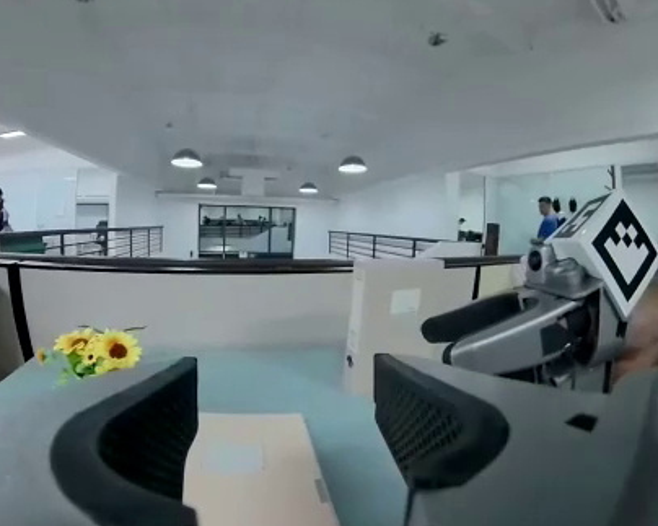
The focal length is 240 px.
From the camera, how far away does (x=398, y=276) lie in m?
0.555

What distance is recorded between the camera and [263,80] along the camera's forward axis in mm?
3120

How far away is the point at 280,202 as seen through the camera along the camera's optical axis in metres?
7.713

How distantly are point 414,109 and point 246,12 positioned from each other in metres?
3.345

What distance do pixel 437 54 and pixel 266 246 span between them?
6814 millimetres

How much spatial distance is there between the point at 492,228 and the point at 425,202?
1737mm

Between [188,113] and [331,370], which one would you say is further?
[188,113]

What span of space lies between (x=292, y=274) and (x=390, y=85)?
402.0cm

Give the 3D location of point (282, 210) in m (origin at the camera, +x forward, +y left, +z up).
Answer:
(7.835, 1.514, 1.726)

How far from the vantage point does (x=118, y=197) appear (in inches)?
156.20

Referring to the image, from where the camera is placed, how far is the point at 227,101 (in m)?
3.549

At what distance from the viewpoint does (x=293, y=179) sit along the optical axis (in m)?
7.574

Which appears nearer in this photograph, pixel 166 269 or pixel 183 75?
pixel 166 269

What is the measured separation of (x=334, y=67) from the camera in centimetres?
295.4

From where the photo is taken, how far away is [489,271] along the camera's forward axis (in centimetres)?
113.1

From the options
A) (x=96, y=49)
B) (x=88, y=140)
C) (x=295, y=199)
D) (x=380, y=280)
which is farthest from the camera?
(x=295, y=199)

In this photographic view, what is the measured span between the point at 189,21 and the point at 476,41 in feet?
11.669

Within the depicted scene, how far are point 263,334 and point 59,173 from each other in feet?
20.657

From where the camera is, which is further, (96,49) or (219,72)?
(219,72)

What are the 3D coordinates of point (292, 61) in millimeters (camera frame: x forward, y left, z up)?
(2757, 415, 2850)

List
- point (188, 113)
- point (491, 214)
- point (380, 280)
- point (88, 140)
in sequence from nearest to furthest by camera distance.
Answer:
point (380, 280)
point (88, 140)
point (188, 113)
point (491, 214)

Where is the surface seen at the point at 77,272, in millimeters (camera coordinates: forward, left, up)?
(502, 741, -53)

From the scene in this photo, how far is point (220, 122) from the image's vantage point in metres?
4.214
